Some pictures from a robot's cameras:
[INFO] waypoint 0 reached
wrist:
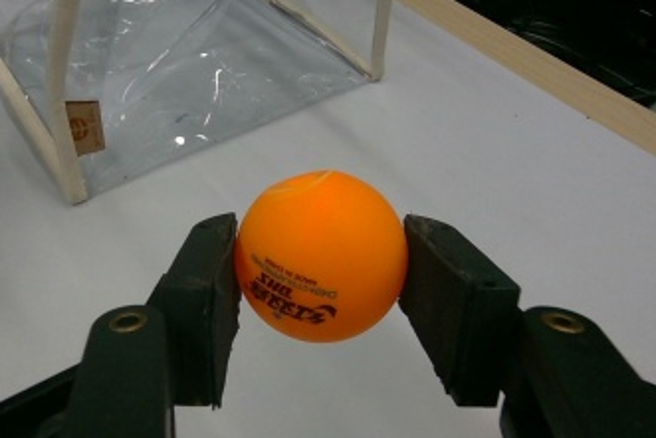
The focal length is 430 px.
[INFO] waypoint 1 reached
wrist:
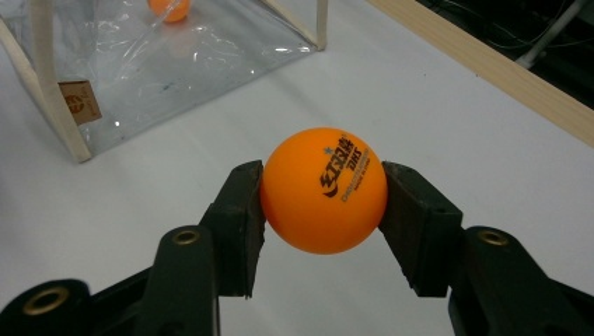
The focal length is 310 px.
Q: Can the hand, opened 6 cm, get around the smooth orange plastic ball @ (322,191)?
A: Yes
